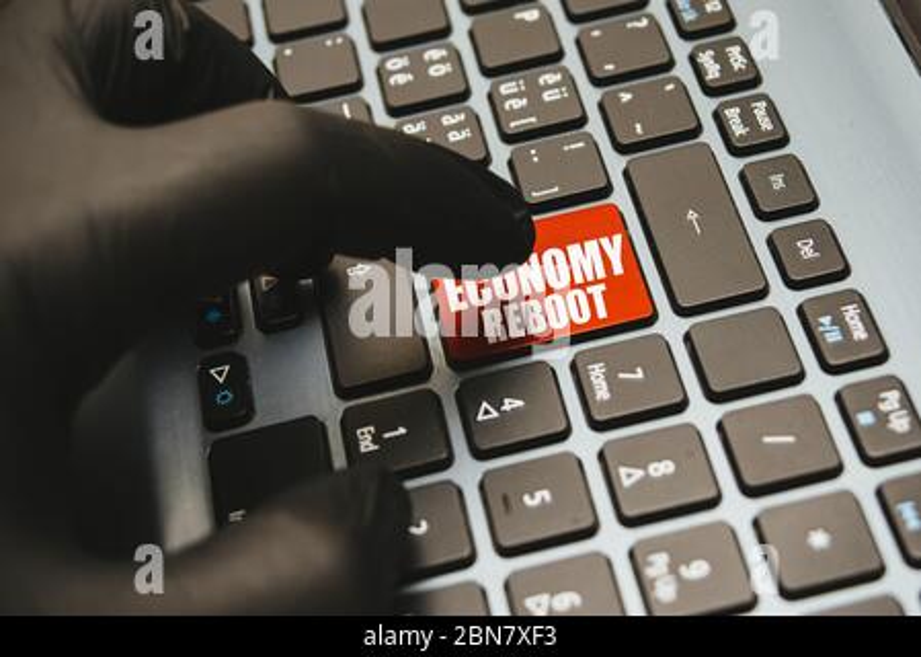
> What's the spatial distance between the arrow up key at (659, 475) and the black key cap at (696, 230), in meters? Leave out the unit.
0.044
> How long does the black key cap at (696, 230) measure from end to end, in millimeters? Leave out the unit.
27
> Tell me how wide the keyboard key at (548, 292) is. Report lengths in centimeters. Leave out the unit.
1.9
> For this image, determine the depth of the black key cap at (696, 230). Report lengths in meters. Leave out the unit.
0.278
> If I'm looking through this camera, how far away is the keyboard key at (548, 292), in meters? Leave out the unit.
0.276
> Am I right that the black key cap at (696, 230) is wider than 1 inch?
No.
